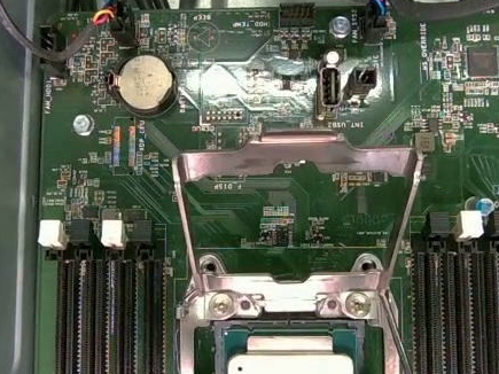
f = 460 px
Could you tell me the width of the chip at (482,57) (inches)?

About 0.4 in across.

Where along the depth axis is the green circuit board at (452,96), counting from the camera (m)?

0.164 m or so.

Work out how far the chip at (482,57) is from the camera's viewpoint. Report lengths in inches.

6.5 in.

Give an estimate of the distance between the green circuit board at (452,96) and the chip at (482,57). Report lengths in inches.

~0.7 in

